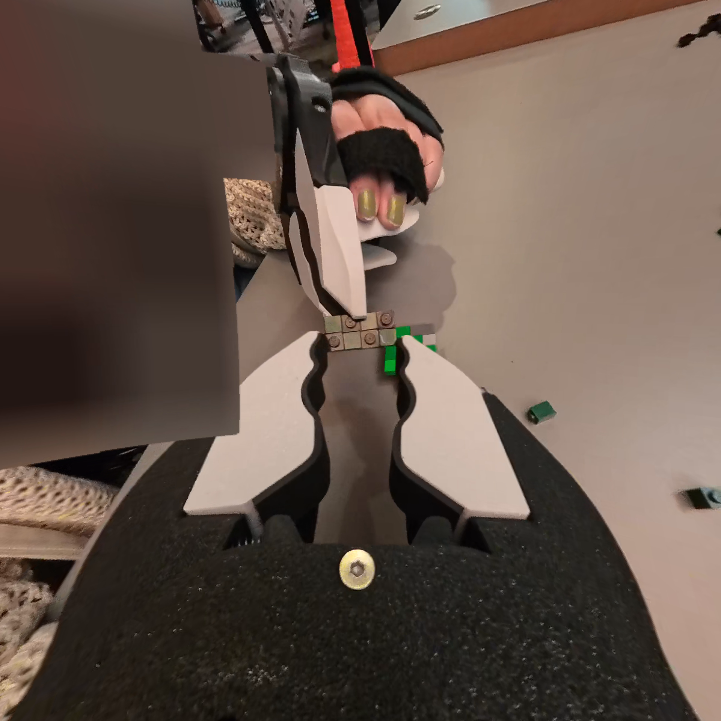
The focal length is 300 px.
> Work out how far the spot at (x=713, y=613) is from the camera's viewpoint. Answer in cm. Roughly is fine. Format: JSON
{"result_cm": 12}
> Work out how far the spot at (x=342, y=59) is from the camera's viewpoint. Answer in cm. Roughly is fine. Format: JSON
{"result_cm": 192}
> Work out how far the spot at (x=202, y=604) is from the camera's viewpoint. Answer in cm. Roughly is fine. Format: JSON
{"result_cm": 5}
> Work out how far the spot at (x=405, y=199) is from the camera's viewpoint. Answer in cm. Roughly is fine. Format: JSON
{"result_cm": 15}
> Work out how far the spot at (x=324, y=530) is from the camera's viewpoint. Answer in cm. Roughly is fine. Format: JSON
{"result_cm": 17}
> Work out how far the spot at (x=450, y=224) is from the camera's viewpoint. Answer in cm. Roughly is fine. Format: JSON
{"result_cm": 25}
